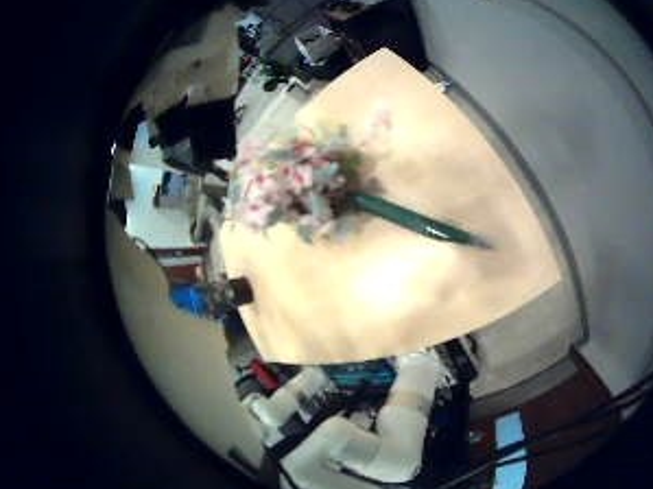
Between the surface at (544, 241) and the surface at (287, 289), the greater distance from the camera belongs to the surface at (287, 289).
The estimated depth of the surface at (304, 210) from the camera is 12.0 inches.
The scene depth at the surface at (407, 258) is 11.3 inches.
In camera coordinates, the surface at (433, 219) has a depth of 9.0 inches.
Looking through the camera, the surface at (311, 258) is about 18.1 inches away.
In camera coordinates, the surface at (365, 114) has a depth of 12.5 inches.
